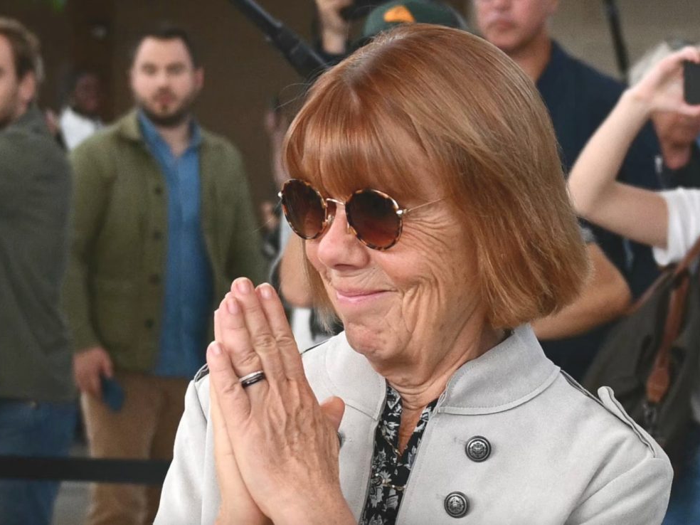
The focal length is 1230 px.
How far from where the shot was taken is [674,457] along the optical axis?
268 cm

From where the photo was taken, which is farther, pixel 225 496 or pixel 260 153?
pixel 260 153

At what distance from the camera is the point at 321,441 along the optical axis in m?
1.55

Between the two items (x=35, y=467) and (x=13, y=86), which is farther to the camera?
(x=13, y=86)

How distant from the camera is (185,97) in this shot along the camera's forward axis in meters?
4.83

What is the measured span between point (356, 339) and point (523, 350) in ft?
0.83

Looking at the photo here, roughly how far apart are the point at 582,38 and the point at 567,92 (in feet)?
18.6

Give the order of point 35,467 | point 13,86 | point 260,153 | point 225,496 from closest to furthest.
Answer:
point 225,496 < point 35,467 < point 13,86 < point 260,153

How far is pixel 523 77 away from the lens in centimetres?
167

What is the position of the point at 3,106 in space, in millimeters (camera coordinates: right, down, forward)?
(-1116, -503, 3958)

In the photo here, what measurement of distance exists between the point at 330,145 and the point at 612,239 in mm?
1642

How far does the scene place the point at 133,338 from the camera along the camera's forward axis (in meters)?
4.54

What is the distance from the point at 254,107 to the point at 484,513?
9859 mm

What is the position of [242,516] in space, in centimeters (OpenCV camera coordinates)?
(-13, 31, 151)

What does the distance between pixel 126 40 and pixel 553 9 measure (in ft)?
27.3

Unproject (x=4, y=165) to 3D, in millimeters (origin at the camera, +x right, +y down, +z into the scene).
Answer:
(-1033, -290, 3678)

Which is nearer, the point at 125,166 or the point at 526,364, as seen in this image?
the point at 526,364

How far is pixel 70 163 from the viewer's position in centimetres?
405

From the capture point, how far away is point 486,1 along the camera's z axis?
3.12m

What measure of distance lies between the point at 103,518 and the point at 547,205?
3.13 metres

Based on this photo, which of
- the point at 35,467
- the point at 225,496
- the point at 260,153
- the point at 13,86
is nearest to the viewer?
the point at 225,496

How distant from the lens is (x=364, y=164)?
1.60m

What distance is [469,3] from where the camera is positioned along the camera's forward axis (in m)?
10.1
